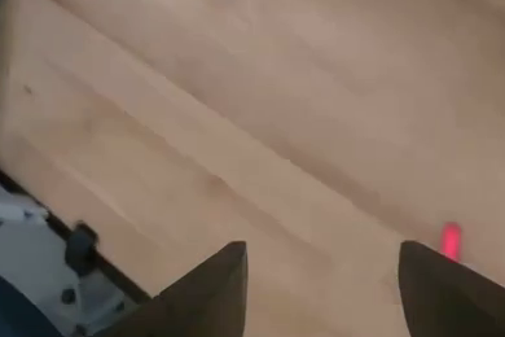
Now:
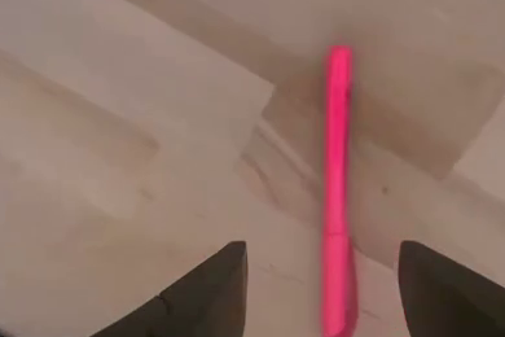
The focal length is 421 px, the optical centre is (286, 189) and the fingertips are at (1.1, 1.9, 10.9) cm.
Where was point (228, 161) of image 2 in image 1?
[373, 281]
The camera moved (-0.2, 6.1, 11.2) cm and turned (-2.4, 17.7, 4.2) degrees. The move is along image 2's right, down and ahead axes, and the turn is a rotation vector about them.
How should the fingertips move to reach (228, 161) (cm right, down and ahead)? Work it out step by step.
Match in image 1: (373, 281)
Lens distortion: small
Corrected for the turn = (373, 281) rotated by (2.4, -17.7, -4.2) degrees = (247, 259)
Parallax in y = 259 - 161 = 98 px
Pixels from centre = 259 - 189 = 70 px
Depth = (focal length · move down - pixels from centre · move ahead) / parallax = (421 · 6.1 - 70 · 11.2) / 98 = (2568.1 - 784) / 98 = 1784.1 / 98 = 18.2 cm
Right of the camera = (x - centre x) · depth / focal length = (228 - 286) · 18.2 / 421 = -2.5 cm
Down from the camera = (y - centre y) · depth / focal length = (161 - 189) · 18.2 / 421 = -1.2 cm
From the fingertips = (right, down, depth) - fingertips = (-2.5, -1.2, 18.2) - (1.1, 1.9, 10.9) = (-3.6, -3.1, 7.3) cm
Would closing now pinch that exact spot? no
